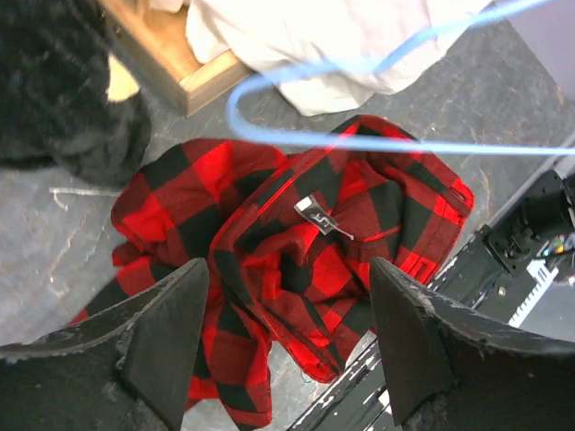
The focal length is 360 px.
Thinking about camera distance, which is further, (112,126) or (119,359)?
(112,126)

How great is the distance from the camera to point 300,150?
0.44 metres

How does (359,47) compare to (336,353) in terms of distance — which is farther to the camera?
(359,47)

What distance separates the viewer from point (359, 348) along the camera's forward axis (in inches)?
15.88

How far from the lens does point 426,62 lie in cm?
32.5

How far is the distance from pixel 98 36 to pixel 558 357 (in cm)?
36.6

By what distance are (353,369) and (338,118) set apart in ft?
1.01

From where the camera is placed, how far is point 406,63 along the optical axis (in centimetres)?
33.1

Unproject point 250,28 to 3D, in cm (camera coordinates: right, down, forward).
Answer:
(-3.8, -18.9, 36.2)

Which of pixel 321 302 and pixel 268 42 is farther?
pixel 268 42

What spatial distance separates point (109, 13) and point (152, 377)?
40.0 centimetres

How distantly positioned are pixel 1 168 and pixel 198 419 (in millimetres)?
303

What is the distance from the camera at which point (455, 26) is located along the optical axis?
280 mm

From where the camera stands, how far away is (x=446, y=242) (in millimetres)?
294

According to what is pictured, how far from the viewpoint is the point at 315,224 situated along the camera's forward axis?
0.28 m

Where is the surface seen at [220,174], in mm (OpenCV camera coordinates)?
(-55, -33, 297)

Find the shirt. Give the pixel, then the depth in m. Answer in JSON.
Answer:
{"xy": [287, 266], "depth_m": 0.290}

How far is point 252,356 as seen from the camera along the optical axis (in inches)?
10.67

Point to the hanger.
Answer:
(360, 144)
